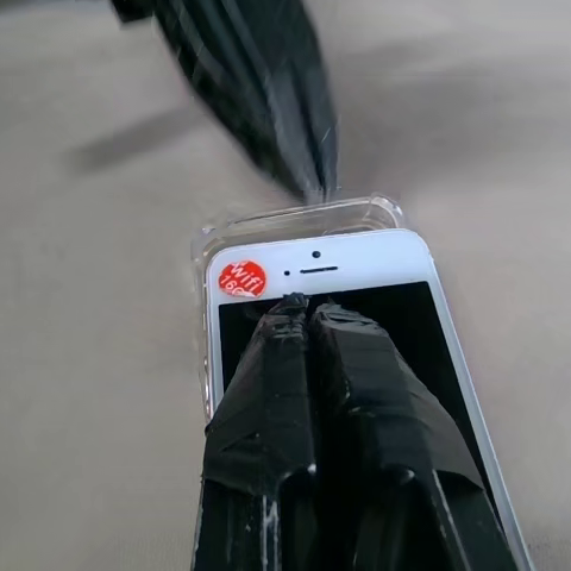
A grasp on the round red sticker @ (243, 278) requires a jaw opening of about 1.2 cm.
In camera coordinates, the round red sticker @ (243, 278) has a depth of 11.7 cm.
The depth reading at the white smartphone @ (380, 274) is 11.6 cm.
